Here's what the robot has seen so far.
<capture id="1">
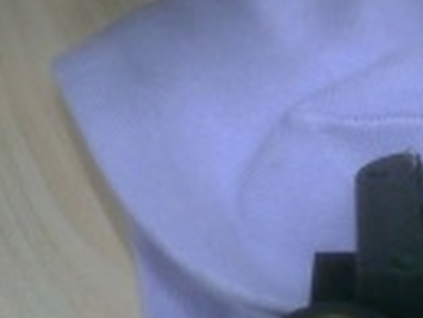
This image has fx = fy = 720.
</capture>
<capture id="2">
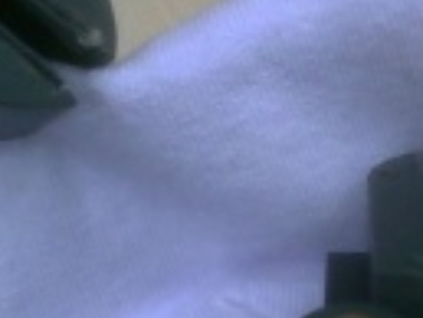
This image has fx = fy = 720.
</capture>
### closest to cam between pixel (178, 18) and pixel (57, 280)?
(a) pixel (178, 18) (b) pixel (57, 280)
b

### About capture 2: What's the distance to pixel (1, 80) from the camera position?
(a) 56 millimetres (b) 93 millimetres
b

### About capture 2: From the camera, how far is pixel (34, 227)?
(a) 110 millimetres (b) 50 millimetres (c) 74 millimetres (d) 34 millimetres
a

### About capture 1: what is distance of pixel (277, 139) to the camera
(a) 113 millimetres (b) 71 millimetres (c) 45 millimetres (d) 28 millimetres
a

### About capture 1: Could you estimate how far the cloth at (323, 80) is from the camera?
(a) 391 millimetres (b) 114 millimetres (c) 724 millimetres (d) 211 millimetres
b

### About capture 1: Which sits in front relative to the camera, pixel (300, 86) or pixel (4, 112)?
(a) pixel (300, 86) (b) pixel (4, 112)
a

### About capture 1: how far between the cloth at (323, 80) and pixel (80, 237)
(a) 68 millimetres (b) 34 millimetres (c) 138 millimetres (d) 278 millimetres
a

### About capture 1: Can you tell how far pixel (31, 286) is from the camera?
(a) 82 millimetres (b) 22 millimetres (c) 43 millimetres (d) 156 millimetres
d

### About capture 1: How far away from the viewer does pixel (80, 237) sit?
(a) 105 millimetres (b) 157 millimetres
b

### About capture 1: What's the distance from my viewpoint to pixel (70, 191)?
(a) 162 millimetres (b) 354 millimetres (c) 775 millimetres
a

